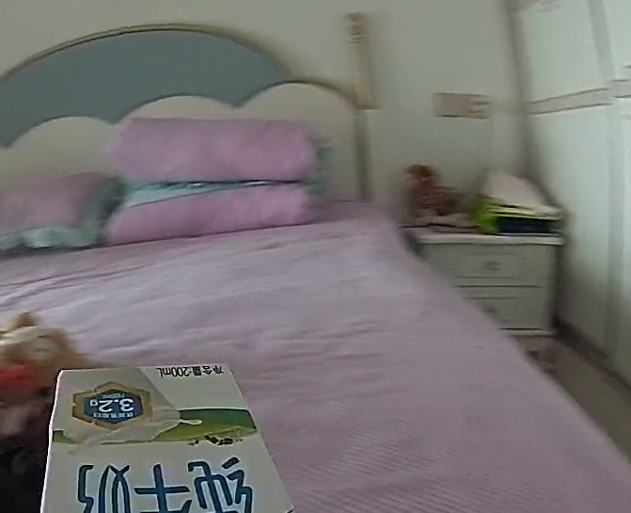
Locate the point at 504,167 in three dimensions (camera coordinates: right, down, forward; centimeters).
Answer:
(70.4, -35.7, 206.0)

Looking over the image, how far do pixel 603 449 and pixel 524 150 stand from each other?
6.299 feet

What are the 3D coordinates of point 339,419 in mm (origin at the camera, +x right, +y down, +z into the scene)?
(16, 100, 352)

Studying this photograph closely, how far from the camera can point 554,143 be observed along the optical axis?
181.7 centimetres

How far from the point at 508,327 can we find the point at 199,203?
1036 millimetres

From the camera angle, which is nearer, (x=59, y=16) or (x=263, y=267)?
(x=263, y=267)

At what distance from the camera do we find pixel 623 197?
1.379 m

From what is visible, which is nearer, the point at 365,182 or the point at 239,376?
the point at 239,376

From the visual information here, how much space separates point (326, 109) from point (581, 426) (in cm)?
178.8

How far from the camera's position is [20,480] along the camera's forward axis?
0.150m

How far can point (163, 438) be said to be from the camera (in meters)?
0.120

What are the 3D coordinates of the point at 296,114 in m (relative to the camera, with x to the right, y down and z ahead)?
(-0.047, -0.504, 2.015)

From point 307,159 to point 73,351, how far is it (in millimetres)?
1152

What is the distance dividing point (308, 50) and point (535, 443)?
1.885 metres

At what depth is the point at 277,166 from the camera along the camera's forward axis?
1.549 m

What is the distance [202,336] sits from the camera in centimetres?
56.8

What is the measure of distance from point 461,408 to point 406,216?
1703mm

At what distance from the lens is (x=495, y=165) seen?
2.059 m

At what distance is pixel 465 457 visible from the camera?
298 mm

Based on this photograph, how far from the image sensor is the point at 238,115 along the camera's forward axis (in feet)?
6.574

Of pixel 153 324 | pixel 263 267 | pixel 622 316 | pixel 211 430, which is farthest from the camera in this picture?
pixel 622 316

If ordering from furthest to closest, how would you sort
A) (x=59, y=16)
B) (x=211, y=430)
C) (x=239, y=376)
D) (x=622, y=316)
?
(x=59, y=16) > (x=622, y=316) > (x=239, y=376) > (x=211, y=430)

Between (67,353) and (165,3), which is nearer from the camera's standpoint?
(67,353)
